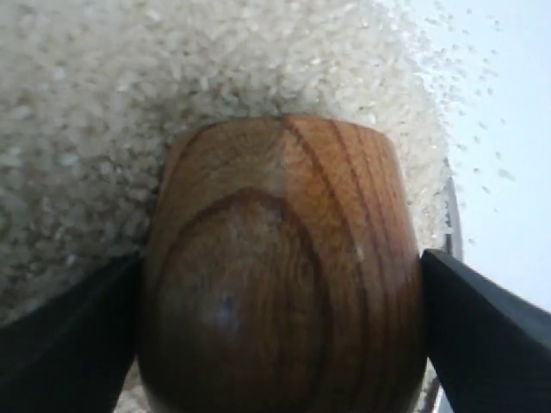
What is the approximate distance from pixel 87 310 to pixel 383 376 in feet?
0.194

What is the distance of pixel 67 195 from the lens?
0.101 meters

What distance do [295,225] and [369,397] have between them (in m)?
0.036

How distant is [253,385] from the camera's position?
3.01 inches

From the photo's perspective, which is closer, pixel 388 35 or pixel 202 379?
pixel 202 379

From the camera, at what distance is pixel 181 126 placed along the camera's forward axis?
0.380 ft

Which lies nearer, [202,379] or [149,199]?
[202,379]

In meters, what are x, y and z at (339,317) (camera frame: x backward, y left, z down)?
(-0.080, -0.012, 0.024)

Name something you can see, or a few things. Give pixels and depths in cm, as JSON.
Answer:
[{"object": "rice", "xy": [130, 103], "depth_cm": 10.8}, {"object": "wooden cup", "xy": [284, 268], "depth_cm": 8.0}]

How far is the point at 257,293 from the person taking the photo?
0.259 ft

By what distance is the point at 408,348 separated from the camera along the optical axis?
0.089 metres

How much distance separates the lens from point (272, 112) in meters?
0.132

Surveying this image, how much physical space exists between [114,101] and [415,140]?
11.4cm

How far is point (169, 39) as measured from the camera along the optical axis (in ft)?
0.372

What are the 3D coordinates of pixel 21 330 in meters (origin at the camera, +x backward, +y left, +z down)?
(-0.075, 0.044, 0.025)

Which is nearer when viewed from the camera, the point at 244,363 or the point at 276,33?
the point at 244,363

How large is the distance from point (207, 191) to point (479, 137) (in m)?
0.220

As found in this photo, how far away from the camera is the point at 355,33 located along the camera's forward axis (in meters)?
0.150
